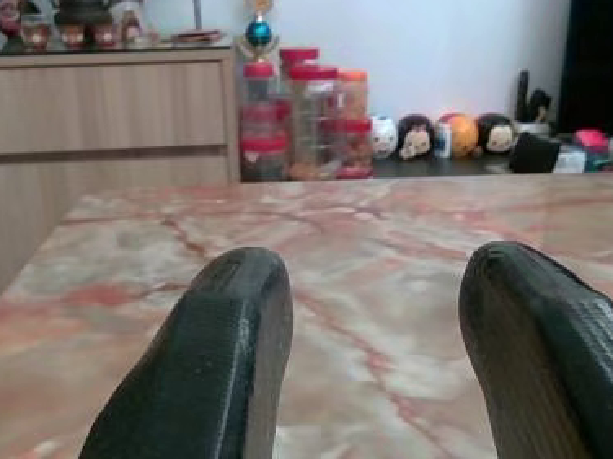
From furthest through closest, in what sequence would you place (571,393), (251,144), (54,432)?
(251,144), (54,432), (571,393)

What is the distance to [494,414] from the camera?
9.2 centimetres

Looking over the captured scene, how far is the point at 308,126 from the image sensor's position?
152.3 centimetres

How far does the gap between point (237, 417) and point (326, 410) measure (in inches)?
14.50

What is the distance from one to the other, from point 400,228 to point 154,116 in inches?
23.54

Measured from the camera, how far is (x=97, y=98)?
1.15m

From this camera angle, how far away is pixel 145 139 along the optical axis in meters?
1.18

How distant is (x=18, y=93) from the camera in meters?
1.13

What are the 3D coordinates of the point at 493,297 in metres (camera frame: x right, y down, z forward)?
(0.026, 0.009, 0.091)

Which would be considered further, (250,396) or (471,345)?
(471,345)

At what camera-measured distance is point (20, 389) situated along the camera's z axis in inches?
17.84

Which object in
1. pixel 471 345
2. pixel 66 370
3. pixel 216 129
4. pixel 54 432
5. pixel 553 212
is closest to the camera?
pixel 471 345

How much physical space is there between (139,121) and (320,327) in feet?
2.51

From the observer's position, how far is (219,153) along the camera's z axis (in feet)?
3.96

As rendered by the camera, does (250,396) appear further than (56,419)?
No

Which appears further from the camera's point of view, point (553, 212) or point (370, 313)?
point (553, 212)

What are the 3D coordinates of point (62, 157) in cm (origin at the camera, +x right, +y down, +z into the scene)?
(-43.2, -12.9, 118.4)

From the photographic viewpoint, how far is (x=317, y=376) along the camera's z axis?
45.4 centimetres

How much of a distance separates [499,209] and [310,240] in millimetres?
260

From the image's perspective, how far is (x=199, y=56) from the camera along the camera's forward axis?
3.742ft

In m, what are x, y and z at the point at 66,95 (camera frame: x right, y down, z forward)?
(-0.412, -0.230, 1.141)

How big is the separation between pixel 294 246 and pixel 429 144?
109.7cm

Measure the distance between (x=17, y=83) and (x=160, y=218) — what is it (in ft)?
1.65
